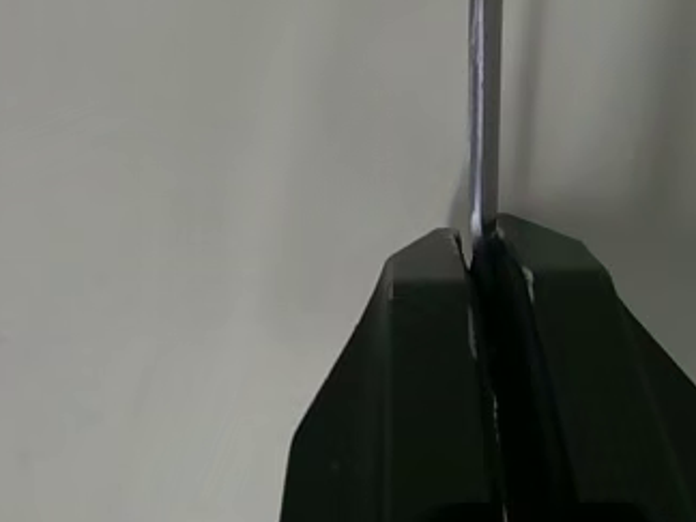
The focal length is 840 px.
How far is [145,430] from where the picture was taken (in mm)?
135

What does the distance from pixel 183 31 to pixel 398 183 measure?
1.45 inches

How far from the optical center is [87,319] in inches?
5.27

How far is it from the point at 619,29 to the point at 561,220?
2.4cm

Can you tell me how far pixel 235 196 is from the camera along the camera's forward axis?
0.390ft

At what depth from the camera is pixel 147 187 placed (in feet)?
0.406

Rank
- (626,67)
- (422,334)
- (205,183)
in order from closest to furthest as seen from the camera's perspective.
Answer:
(422,334) < (626,67) < (205,183)

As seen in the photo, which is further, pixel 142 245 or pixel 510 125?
pixel 142 245

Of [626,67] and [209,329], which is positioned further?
[209,329]

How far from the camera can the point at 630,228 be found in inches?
4.00

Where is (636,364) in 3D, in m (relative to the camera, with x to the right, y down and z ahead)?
(0.023, 0.008, 0.068)

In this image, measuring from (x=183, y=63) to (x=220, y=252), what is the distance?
0.027 m

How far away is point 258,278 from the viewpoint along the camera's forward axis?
4.76 inches

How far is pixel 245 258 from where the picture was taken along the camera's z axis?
12.1cm

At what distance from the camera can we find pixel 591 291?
7.7 cm

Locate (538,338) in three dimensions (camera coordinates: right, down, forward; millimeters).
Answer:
(16, 6, 70)

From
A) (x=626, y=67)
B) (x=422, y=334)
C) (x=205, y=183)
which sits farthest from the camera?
(x=205, y=183)

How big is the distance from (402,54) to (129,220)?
1.91 inches

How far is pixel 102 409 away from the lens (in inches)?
5.39

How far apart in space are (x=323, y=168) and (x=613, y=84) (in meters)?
0.039

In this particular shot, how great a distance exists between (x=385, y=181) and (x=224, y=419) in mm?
45

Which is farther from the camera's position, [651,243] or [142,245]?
[142,245]

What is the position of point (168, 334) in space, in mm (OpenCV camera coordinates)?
(-27, 11, 129)
